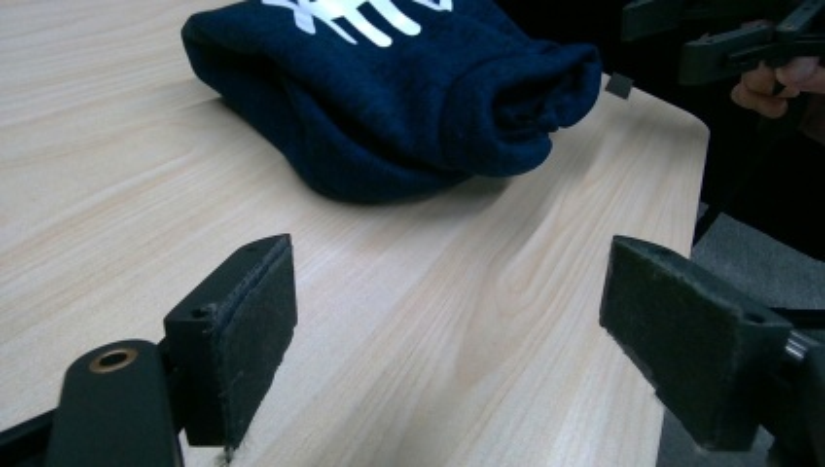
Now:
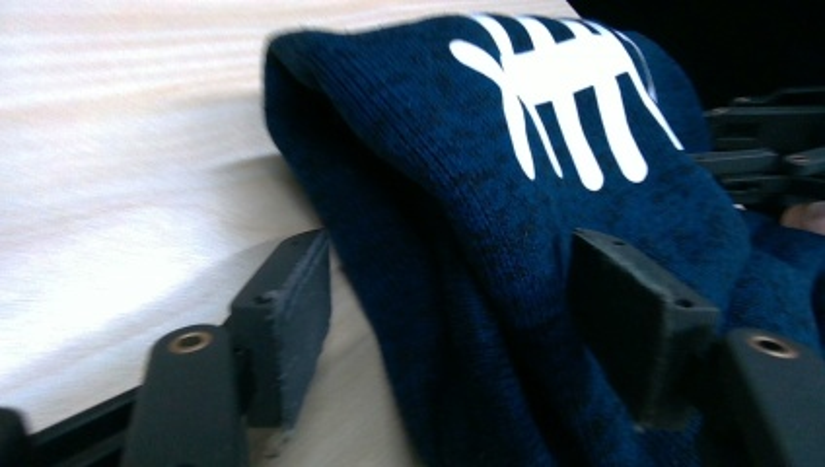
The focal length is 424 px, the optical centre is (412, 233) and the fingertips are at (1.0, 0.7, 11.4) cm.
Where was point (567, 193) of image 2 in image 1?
[364, 51]
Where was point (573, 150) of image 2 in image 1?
[365, 33]
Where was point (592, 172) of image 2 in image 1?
[383, 39]
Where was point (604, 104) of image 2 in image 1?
[383, 8]
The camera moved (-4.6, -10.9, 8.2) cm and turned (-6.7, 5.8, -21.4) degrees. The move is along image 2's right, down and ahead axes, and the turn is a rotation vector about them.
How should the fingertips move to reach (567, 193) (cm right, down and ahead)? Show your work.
In image 1: (364, 51)
Lens distortion: small
With the camera's turn undone = (364, 51) rotated by (6.7, -5.8, 21.4) degrees = (401, -26)
Disparity in y = -26 - 193 = -219 px
Pixels from centre = -26 - 233 = -259 px
Depth = (focal length * move down - pixels from centre * move ahead) / disparity = (424 * (-10.9) - (-259) * 8.2) / (-219) = (-4621.6 - (-2123.8)) / (-219) = -2497.8 / (-219) = 11.4 cm
Right of the camera = (x - centre x) * depth / focal length = (567 - 412) * 11.4 / 424 = 4.2 cm
Down from the camera = (y - centre y) * depth / focal length = (193 - 233) * 11.4 / 424 = -1.1 cm
Offset = (right, down, depth) - fingertips = (4.2, -1.1, 11.4) - (1.0, 0.7, 11.4) = (3.2, -1.8, 0.0) cm
Is that point where the fingertips would close? maybe
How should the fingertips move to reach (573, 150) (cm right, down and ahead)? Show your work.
In image 1: (365, 33)
Lens distortion: small
With the camera's turn undone = (365, 33) rotated by (6.7, -5.8, 21.4) degrees = (410, -44)
Disparity in y = -44 - 150 = -194 px
Pixels from centre = -44 - 233 = -277 px
Depth = (focal length * move down - pixels from centre * move ahead) / disparity = (424 * (-10.9) - (-277) * 8.2) / (-194) = (-4621.6 - (-2271.4)) / (-194) = -2350.2 / (-194) = 12.1 cm
Right of the camera = (x - centre x) * depth / focal length = (573 - 412) * 12.1 / 424 = 4.6 cm
Down from the camera = (y - centre y) * depth / focal length = (150 - 233) * 12.1 / 424 = -2.4 cm
Offset = (right, down, depth) - fingertips = (4.6, -2.4, 12.1) - (1.0, 0.7, 11.4) = (3.6, -3.1, 0.7) cm
Is that point where the fingertips would close? no
